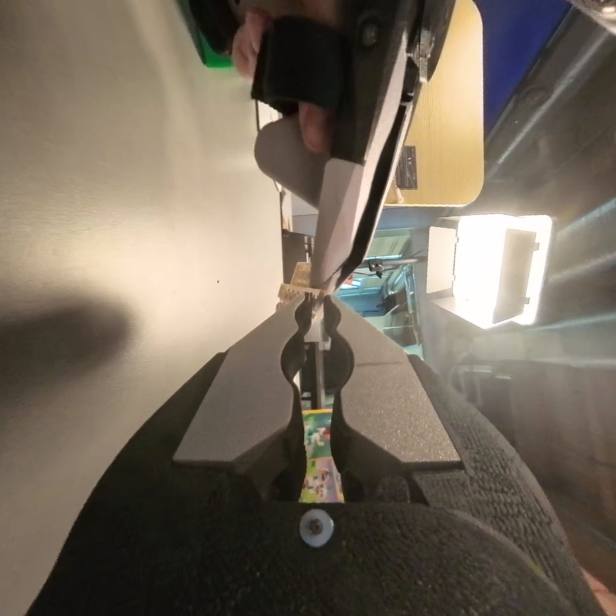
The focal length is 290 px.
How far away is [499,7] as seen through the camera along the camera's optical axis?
1.188 m

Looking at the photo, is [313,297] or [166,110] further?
[166,110]

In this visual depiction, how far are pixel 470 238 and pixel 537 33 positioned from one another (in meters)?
1.260

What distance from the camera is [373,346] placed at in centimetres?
9.7

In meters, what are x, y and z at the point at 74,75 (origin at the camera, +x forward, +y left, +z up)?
(0.114, 0.083, 0.082)

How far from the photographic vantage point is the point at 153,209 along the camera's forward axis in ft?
0.509

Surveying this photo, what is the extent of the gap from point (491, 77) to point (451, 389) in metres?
1.974

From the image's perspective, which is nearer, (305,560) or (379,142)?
(305,560)

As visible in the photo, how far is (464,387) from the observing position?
4587mm

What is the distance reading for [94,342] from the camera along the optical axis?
10.9 centimetres

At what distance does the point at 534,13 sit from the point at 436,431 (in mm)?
1865

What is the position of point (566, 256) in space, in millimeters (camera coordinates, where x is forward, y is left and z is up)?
(2369, -2142, 411)

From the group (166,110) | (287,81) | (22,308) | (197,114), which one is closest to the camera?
(22,308)

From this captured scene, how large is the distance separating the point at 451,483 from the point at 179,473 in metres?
0.057

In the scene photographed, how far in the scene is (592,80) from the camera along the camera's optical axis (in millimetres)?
2502

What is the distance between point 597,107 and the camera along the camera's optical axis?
247.9 cm

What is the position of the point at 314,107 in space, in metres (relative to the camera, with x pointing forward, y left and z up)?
(0.120, -0.003, 0.078)

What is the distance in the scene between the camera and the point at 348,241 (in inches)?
5.52

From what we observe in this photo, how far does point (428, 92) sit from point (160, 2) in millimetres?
468

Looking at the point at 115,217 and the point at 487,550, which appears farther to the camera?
the point at 115,217

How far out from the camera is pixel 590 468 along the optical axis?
2.595 meters

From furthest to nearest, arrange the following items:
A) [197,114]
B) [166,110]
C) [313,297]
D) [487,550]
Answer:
[197,114], [166,110], [313,297], [487,550]

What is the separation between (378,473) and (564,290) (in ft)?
11.368
